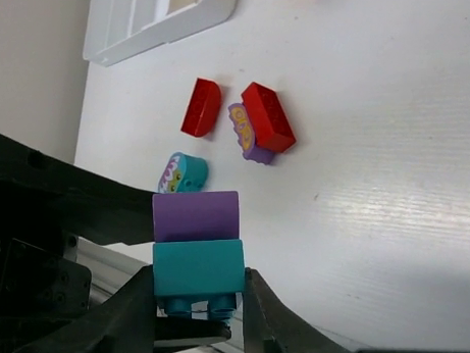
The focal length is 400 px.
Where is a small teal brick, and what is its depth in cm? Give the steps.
Location: (203, 269)
Edge pixels: (154, 271), (244, 267)
Apparent size = sqrt((244 - 154)^2 + (271 - 267)^2) = 90 px
Physical size ≈ 3.1 cm
Distance from the camera = focal length * physical size / apparent size = 400 * 3.1 / 90 = 13.8 cm
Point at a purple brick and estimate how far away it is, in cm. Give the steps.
Location: (188, 216)
Edge pixels: (154, 218), (239, 214)
Apparent size = sqrt((239 - 154)^2 + (218 - 214)^2) = 85 px
Physical size ≈ 3.1 cm
Distance from the camera = focal length * physical size / apparent size = 400 * 3.1 / 85 = 14.6 cm
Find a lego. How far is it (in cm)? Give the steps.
Location: (271, 127)
Edge pixels: (252, 83), (281, 152)
Apparent size = sqrt((281 - 252)^2 + (152 - 83)^2) = 75 px
Physical size ≈ 7.0 cm
Distance from the camera = focal length * physical size / apparent size = 400 * 7.0 / 75 = 37.3 cm
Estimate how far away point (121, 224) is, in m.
0.18
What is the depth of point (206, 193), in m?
0.15
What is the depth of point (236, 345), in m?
0.42
